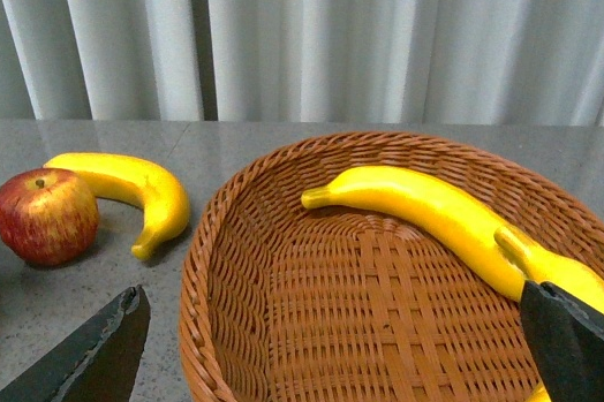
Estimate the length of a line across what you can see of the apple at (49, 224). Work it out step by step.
True span ≈ 7.5 cm
Opposite edges: (36, 170), (59, 264)
Span in the image = sqrt((59 - 36)^2 + (264 - 170)^2) = 97 px
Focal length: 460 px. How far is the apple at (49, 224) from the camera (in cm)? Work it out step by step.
Depth = focal length * true span / span in the image = 460 * 7.5 / 97 = 35.6 cm
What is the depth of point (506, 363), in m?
0.26
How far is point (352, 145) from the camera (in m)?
0.41
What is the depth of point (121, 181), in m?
0.41
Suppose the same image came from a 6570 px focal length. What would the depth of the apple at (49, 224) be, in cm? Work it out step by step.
Depth = focal length * true span / span in the image = 6570 * 7.5 / 97 = 508.0 cm
